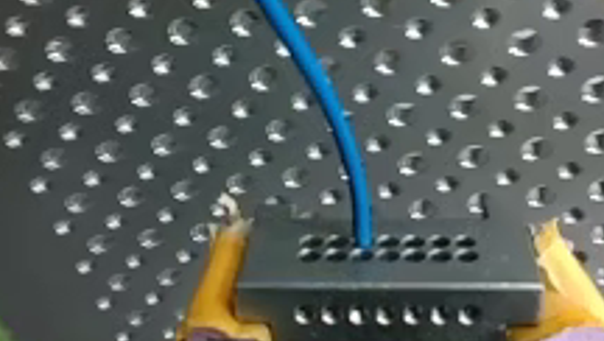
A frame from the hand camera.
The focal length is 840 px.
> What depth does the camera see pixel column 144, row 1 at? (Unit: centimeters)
25.7
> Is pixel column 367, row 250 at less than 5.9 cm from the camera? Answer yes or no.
no
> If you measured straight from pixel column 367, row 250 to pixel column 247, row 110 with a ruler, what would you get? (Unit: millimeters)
165
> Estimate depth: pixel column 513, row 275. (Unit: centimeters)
11.0
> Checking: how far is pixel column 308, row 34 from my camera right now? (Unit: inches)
9.9
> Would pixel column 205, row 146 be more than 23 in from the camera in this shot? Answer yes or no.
no
